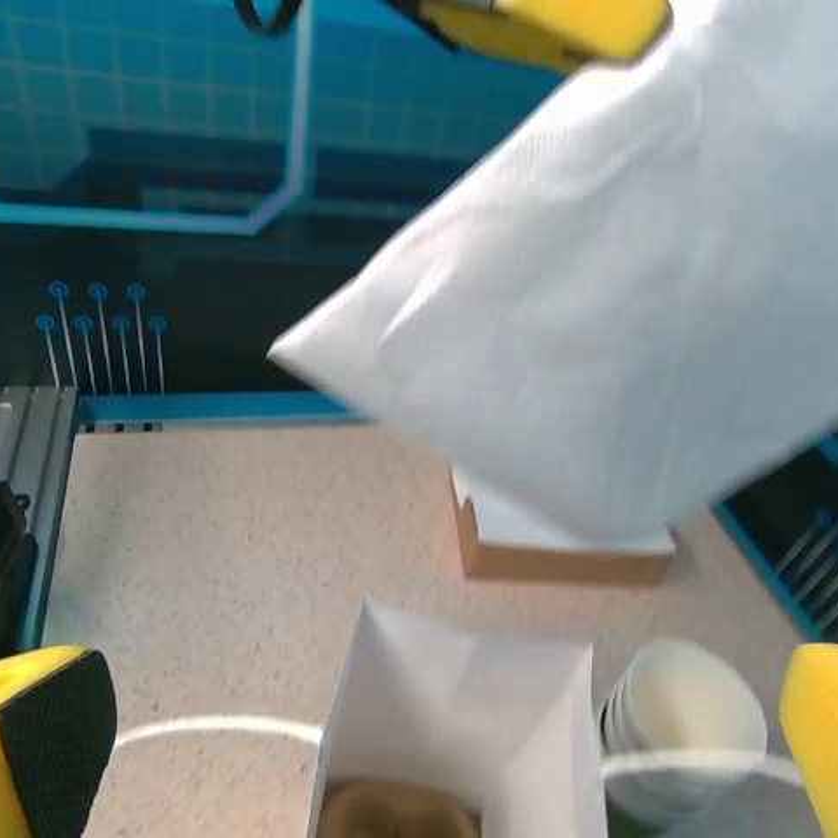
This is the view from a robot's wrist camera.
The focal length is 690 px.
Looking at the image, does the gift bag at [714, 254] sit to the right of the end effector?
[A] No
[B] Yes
[B] Yes

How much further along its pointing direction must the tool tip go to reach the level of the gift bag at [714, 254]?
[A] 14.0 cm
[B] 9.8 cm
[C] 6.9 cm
[A] 14.0 cm

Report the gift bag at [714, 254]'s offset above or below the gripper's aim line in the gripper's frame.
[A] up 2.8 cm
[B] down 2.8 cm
[A] up 2.8 cm

